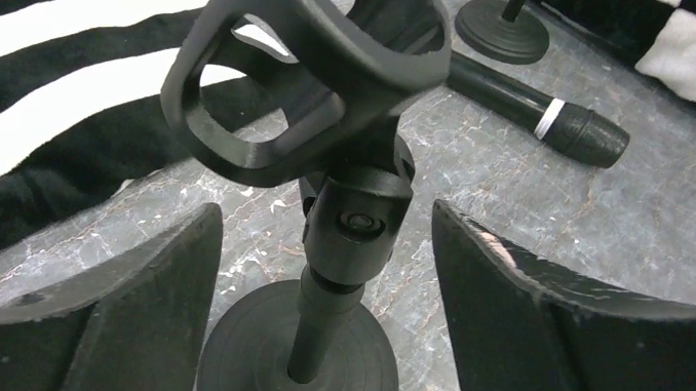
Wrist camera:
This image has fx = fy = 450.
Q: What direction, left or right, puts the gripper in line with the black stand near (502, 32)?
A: Right.
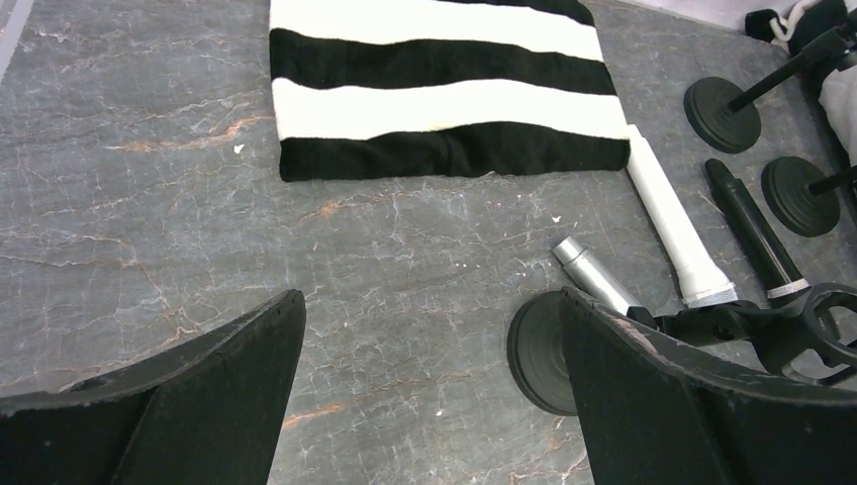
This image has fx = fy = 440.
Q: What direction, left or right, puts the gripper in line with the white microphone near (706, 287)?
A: Right.
